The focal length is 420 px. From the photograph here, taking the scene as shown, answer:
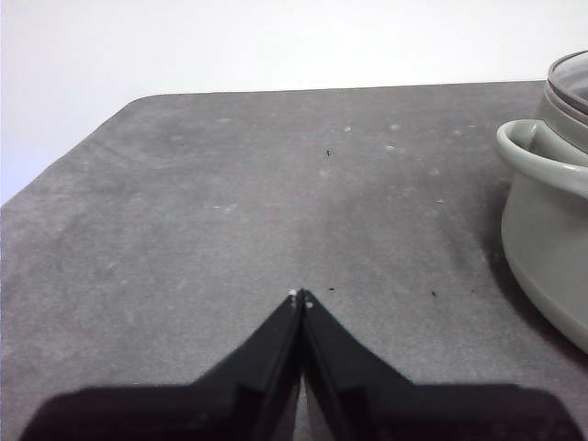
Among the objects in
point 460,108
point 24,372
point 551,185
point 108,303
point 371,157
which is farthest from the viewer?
point 460,108

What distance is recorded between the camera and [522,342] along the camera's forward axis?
0.876ft

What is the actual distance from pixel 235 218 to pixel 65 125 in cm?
56.2

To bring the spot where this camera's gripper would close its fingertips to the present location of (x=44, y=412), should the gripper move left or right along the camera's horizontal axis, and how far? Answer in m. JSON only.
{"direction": "left", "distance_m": 0.033}

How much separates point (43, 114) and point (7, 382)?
656 millimetres

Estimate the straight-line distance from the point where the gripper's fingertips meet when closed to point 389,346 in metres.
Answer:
0.157

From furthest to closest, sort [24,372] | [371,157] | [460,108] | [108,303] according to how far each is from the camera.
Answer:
[460,108] → [371,157] → [108,303] → [24,372]

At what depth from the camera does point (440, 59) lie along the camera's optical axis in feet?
2.341

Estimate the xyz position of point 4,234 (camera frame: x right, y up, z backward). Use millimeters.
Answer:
(-284, -13, -401)

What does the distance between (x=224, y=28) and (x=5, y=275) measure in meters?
0.514

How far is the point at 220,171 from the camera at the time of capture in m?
0.488

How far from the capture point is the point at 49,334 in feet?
0.952

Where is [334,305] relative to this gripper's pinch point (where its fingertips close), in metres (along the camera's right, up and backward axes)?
(0.025, -0.034, -0.167)

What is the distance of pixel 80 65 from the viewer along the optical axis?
0.726 metres

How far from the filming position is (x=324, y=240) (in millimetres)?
365

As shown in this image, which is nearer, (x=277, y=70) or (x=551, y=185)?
(x=551, y=185)

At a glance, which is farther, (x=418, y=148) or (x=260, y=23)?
(x=260, y=23)

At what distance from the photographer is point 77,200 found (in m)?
0.448

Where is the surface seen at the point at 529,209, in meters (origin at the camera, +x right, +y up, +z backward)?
(0.144, 0.007, -0.264)

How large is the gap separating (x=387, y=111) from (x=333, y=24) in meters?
0.183

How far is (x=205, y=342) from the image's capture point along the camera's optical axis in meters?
0.277

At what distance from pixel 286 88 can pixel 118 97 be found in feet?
0.995

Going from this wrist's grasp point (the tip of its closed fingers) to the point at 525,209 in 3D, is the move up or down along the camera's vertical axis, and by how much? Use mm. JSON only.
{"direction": "up", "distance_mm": 35}

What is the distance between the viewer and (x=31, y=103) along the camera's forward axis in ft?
2.490

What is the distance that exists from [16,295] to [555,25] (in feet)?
2.683

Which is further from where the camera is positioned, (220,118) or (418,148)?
(220,118)

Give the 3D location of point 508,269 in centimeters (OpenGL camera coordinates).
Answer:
(16.1, -3.8, -32.5)
